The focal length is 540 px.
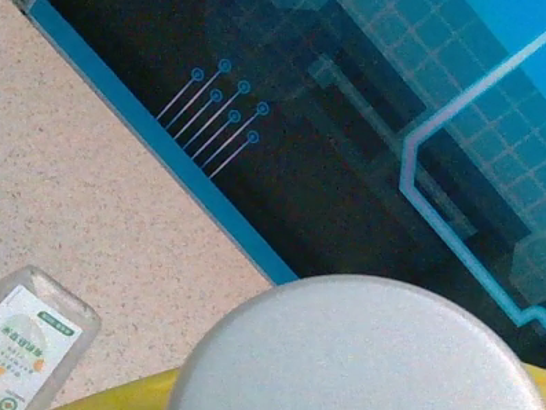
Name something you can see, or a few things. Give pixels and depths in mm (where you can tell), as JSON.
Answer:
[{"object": "blue patterned wall", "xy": [516, 22], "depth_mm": 546}, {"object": "round grey-white cap", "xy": [358, 407], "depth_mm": 51}, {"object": "speckled table", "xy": [7, 132], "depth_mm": 578}, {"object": "clear bottle", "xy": [0, 359]}]

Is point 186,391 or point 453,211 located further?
point 453,211

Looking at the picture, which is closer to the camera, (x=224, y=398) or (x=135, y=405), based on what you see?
(x=224, y=398)

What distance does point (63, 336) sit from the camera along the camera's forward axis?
43.5 centimetres

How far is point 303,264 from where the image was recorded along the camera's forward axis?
77.1 cm

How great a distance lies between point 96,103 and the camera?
0.696m

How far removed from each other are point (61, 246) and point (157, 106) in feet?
0.936

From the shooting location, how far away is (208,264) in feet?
2.176

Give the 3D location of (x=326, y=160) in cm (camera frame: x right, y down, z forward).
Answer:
(7.1, -5.8, 69.5)

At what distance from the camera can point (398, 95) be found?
627mm

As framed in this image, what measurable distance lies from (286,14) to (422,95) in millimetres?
191

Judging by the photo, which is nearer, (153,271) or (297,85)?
(153,271)

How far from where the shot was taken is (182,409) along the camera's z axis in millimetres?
52

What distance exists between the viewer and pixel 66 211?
1.874 ft

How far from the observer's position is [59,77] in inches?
26.64

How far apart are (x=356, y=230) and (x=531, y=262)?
227 mm

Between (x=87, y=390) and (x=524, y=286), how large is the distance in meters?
0.515

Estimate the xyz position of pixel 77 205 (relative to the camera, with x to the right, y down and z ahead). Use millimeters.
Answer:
(-201, 0, 584)
